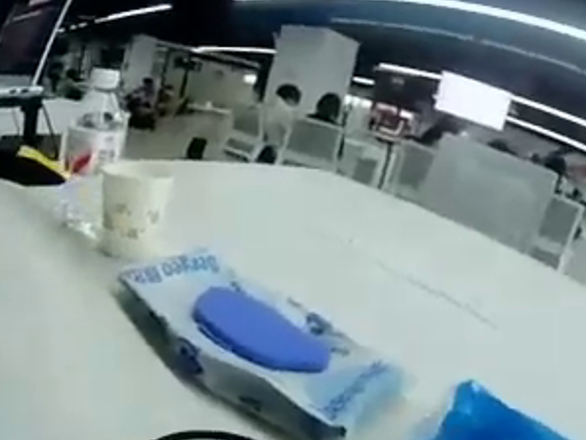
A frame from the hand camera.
Q: camera to the spot at [162, 34] distance pls
A: ~196.3 inches
Q: From the camera's point of view, which is nearer: the spot at [205, 364] or the spot at [164, 279]?
A: the spot at [205, 364]
Q: What's the depth to the spot at [581, 54]?
A: ~148.4 inches
Q: Determine whether the spot at [382, 368] or the spot at [585, 152] is closer to the camera.
A: the spot at [382, 368]
Q: Camera-to-spot at [441, 389] range?
A: ~11.4 inches
